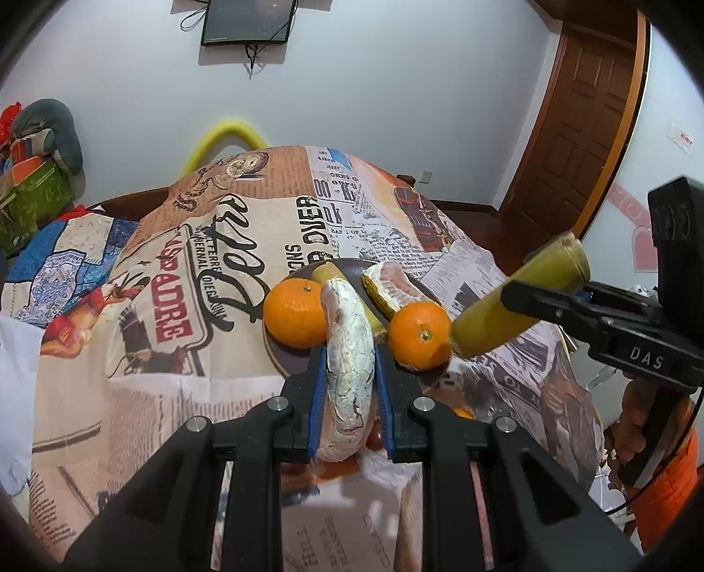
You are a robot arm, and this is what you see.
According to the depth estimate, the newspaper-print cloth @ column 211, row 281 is 11 inches from the camera.
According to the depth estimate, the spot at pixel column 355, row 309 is 5 inches from the camera.
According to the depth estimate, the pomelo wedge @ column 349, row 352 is 4 inches from the camera.
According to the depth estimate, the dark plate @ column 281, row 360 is 9 inches from the camera.
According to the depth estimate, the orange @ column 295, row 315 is 9 inches from the camera.
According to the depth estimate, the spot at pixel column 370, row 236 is 17 inches from the camera.
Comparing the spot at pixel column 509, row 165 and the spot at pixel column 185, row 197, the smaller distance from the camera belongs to the spot at pixel column 185, row 197.
